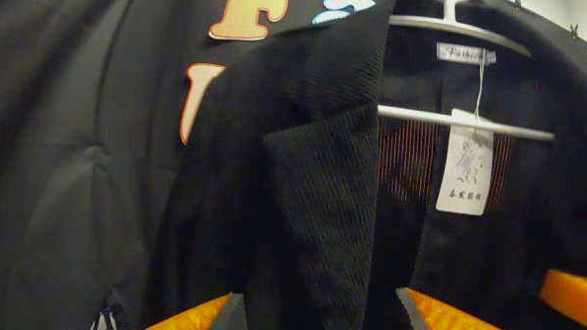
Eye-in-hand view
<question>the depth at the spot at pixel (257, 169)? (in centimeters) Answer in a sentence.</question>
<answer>In this image, the depth of the spot at pixel (257, 169) is roughly 23.0 centimeters.</answer>
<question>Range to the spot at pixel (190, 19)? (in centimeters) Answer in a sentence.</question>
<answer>The range from the camera to the spot at pixel (190, 19) is 90.8 centimeters.</answer>
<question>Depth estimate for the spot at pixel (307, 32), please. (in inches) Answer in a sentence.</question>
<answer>The spot at pixel (307, 32) lies at roughly 9.7 inches from the camera.</answer>
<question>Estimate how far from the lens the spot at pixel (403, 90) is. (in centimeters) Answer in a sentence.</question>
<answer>In this image, the depth of the spot at pixel (403, 90) is roughly 23.7 centimeters.</answer>
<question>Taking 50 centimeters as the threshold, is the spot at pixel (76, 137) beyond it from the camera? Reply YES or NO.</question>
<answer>YES</answer>
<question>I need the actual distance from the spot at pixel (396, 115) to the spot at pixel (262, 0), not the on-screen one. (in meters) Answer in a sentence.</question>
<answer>The Euclidean distance from the spot at pixel (396, 115) to the spot at pixel (262, 0) measures 0.910 meters.</answer>
